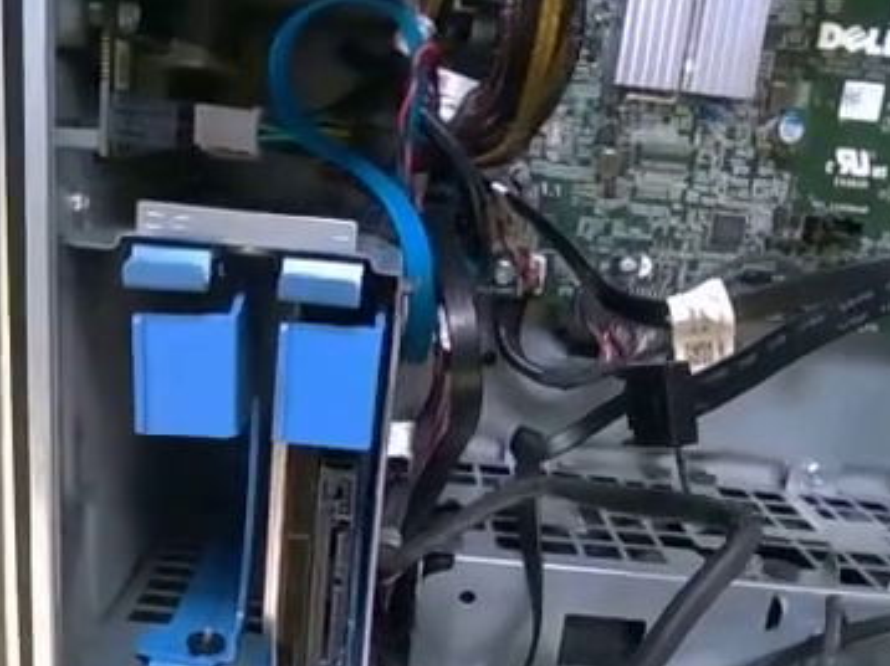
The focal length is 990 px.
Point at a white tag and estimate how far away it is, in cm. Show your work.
Position in the image: (699, 311)
Edge pixels: (673, 329), (734, 321)
Size in the image = √((734 − 673)² + (329 − 321)²) = 62 px
Actual size ≈ 1.3 cm
Depth = focal length × actual size ÷ size in the image = 990 × 1.3 ÷ 62 = 20.8 cm
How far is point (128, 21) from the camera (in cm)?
20.1
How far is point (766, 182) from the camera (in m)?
0.320
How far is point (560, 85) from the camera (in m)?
0.251
